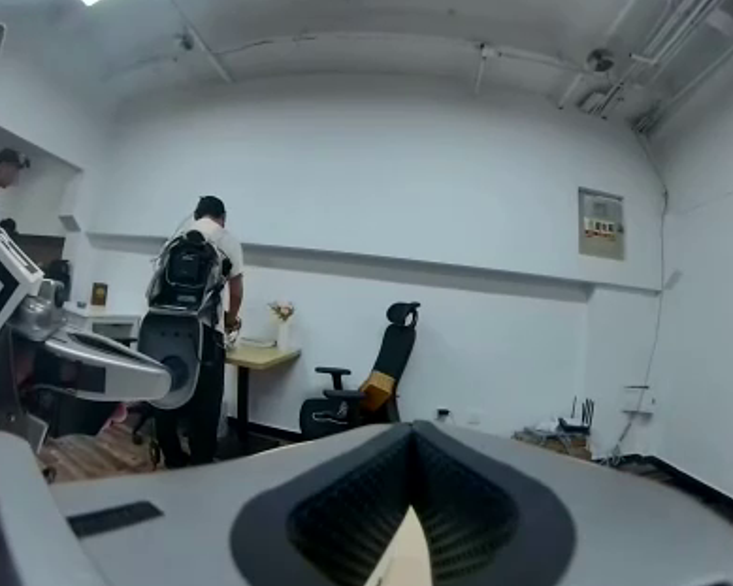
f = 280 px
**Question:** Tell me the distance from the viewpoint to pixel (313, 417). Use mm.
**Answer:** 1528

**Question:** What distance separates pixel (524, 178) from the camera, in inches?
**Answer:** 70.1

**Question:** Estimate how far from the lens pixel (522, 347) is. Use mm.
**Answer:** 1811

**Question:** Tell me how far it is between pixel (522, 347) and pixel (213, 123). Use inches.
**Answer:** 124.5

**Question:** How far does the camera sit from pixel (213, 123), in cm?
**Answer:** 221.6

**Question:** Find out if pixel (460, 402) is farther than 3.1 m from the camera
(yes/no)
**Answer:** No

